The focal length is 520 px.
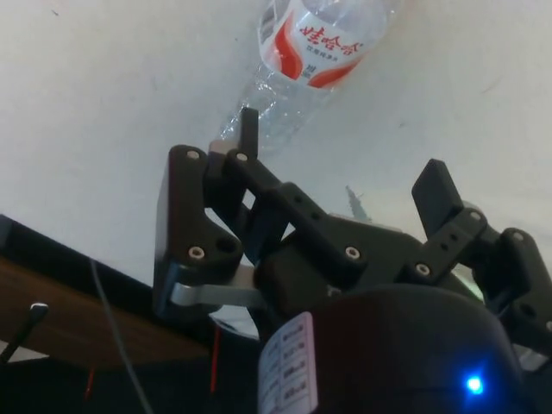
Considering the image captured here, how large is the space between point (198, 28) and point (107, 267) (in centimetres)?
46.9

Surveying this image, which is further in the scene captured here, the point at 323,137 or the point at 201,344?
the point at 201,344

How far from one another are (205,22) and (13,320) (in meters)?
0.898

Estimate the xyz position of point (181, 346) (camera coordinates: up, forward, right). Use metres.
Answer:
(-0.287, 1.160, -0.212)

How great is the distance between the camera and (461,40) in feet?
1.212

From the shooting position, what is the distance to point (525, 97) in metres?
0.416

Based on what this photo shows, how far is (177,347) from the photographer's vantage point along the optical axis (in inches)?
45.61

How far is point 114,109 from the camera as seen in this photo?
1.454 ft

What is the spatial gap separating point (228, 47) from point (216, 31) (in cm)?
1.6

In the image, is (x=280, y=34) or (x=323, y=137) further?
(x=323, y=137)

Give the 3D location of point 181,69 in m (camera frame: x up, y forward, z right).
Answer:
(0.112, 0.401, -0.073)

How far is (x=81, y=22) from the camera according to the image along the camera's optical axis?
1.206 ft

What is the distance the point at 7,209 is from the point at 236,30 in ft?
1.230

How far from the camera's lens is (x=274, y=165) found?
19.80 inches

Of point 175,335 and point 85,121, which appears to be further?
point 175,335

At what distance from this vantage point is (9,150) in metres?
0.498

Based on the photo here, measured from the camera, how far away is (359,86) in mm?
412
